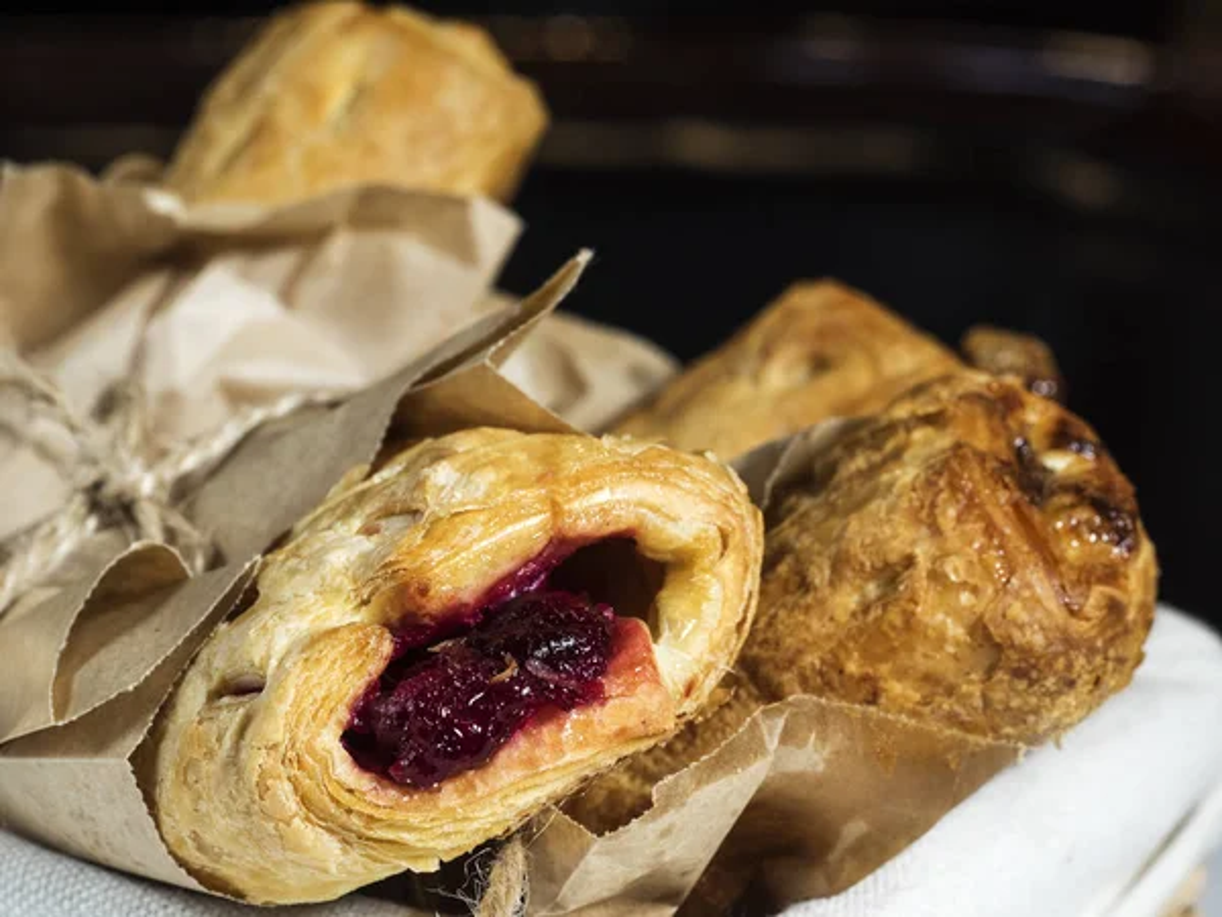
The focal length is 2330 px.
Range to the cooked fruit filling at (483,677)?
273 mm.
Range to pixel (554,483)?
284 mm.
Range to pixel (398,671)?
279 mm.
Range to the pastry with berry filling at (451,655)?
276 mm.
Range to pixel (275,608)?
288 mm.
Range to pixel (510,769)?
269 mm.
